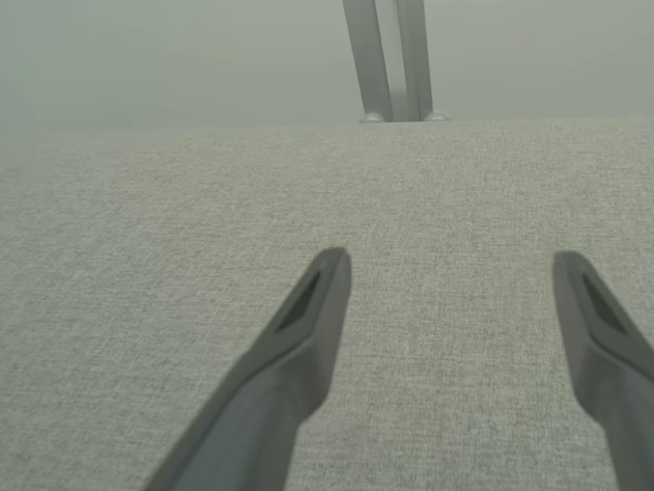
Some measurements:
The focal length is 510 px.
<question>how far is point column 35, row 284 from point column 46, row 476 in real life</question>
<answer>11.6 cm.</answer>
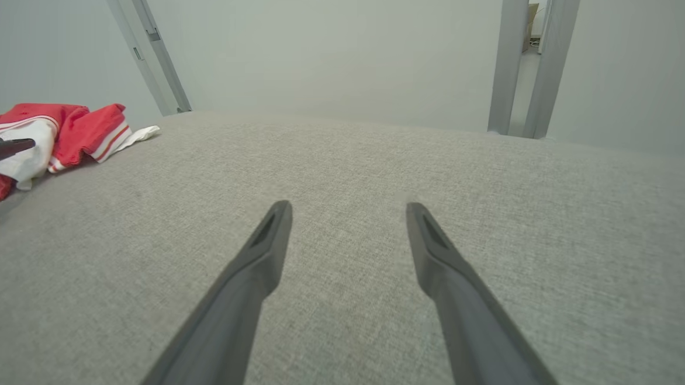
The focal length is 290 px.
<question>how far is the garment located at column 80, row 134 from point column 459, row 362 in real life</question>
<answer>46.0 cm.</answer>
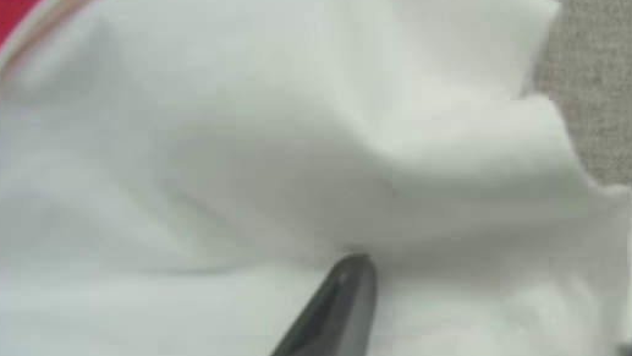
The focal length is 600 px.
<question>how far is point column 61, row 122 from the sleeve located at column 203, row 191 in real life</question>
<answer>2.5 cm.</answer>
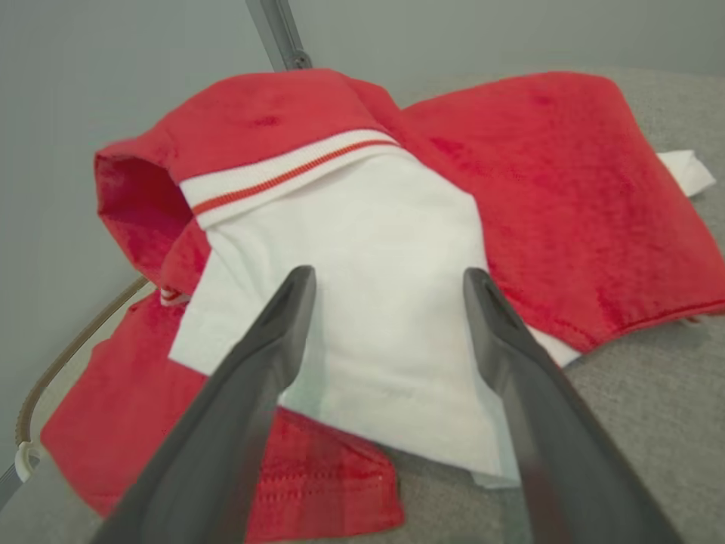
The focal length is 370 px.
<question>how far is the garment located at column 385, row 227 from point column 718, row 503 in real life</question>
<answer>12.0 cm.</answer>
